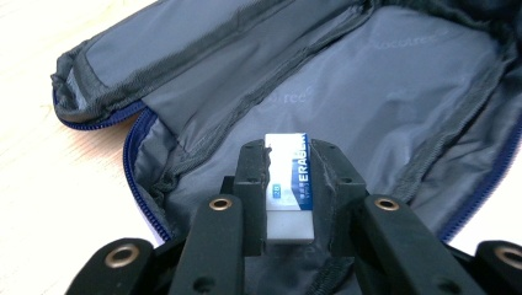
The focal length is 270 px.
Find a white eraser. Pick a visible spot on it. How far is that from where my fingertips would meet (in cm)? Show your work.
Where the fingertips would meet: at (283, 165), depth ≈ 11.4 cm
White eraser: at (288, 187), depth ≈ 9.5 cm
Ahead = object depth − fingertip depth = 9.5 − 11.4 = -1.9 cm
Right of the fingertips ≈ 0.0 cm
Down from the fingertips ≈ 0.7 cm
Distance = √(ahead² + right² + down²) = √((-1.9)² + 0.0² + 0.7²) = 2.0 cm
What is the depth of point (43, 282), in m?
0.127
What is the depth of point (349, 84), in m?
0.159
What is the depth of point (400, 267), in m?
0.051
